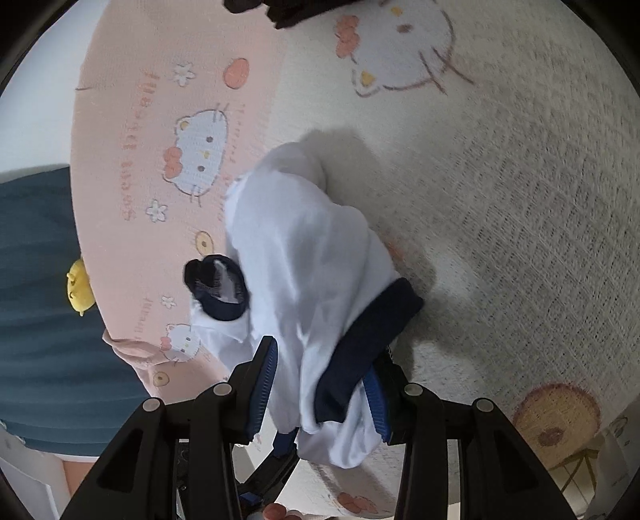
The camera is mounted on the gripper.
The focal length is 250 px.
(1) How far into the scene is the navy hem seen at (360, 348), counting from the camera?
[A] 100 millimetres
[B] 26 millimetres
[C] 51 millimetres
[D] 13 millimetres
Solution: [A] 100 millimetres
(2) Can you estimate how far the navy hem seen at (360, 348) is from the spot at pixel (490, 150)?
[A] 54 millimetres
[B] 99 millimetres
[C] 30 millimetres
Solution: [B] 99 millimetres
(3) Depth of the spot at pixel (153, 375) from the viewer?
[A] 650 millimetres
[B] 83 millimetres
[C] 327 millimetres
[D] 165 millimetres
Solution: [A] 650 millimetres
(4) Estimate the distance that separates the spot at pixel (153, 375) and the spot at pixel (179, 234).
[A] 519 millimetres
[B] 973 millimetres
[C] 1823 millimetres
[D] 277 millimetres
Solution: [A] 519 millimetres
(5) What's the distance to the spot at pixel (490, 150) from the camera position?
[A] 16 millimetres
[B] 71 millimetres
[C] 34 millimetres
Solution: [B] 71 millimetres
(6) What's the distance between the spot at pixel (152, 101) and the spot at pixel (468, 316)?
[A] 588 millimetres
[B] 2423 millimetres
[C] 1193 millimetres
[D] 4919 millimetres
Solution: [A] 588 millimetres
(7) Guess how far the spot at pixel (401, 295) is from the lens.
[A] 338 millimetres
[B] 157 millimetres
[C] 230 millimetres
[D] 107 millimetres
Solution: [D] 107 millimetres
